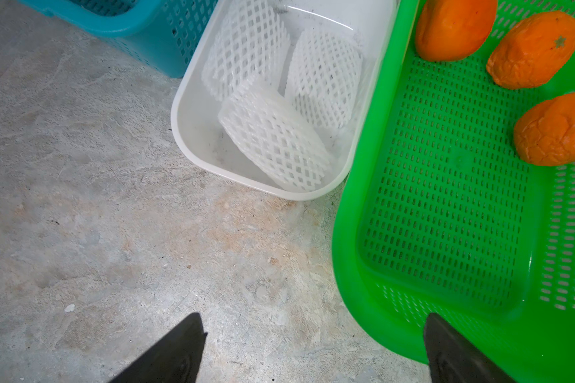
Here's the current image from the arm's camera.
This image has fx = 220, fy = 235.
Q: Hey, can you tell whether the gripper is left or right of the bare round bright-orange fruit at x=559, y=129 in this picture?
A) left B) right
A: A
Q: Measured from the gripper's fingertips, which is closer: the white tub at x=352, y=8 or the green basket at x=474, y=236?
A) the green basket B) the white tub
A: A
Q: Does the bare round bright-orange fruit at x=559, y=129 need to move down or up in the image so that it reaches the white tub at x=352, y=8?
A) up B) down
A: A
